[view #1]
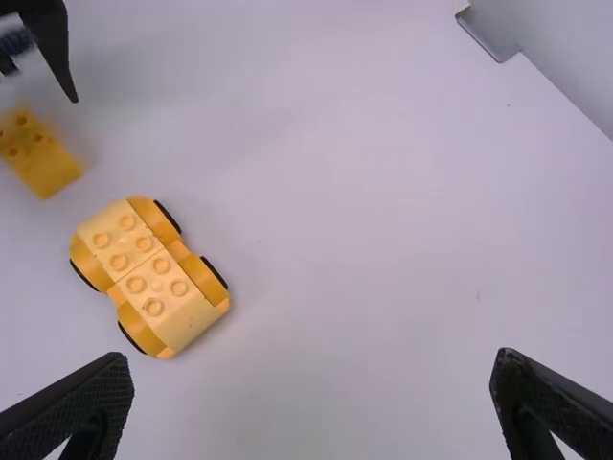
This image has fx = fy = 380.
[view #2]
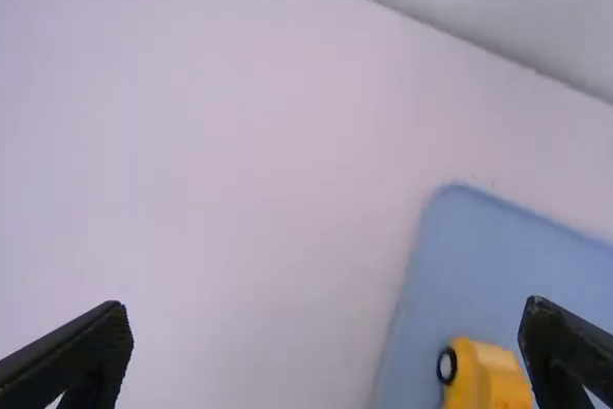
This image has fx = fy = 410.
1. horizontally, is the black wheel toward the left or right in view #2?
right
